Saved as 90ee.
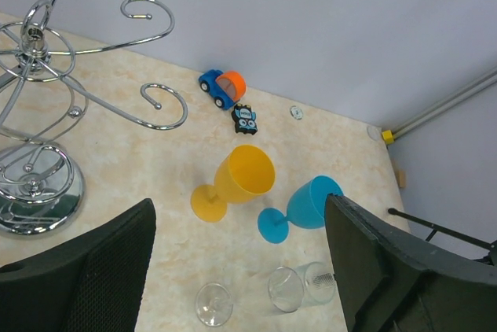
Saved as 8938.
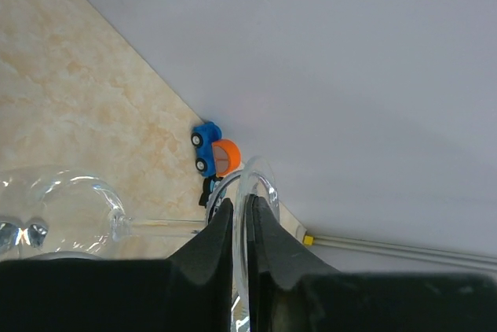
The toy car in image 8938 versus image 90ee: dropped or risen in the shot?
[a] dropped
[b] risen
a

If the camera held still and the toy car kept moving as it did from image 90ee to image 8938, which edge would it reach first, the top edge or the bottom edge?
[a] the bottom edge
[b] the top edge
a

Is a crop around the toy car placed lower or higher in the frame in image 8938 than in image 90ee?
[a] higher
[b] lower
b

